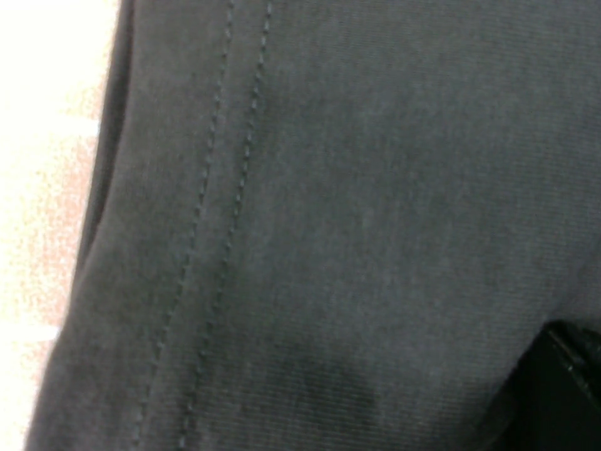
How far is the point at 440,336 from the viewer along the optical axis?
90 millimetres

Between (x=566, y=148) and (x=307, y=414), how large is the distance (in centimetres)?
6.1

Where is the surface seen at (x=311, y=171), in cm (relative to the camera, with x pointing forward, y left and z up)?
(9.2, -0.2, 0.9)

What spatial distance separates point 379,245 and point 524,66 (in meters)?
0.038

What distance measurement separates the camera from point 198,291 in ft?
0.294

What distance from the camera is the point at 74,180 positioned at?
0.102 m

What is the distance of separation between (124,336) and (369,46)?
6.1 cm

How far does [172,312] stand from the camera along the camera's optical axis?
9.0 centimetres

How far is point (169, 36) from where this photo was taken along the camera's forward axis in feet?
0.309

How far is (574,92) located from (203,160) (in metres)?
0.062

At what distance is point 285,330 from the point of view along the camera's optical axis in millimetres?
89

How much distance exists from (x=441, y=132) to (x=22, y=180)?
0.072 metres

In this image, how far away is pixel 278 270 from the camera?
3.53 inches

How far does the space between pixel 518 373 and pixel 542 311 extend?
0.043 feet

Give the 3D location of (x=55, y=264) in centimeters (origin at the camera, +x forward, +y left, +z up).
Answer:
(10.5, 4.4, -0.7)

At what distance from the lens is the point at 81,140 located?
0.330 ft

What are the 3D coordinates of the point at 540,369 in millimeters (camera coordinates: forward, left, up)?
(94, -41, -25)

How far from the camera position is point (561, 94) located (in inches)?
3.63
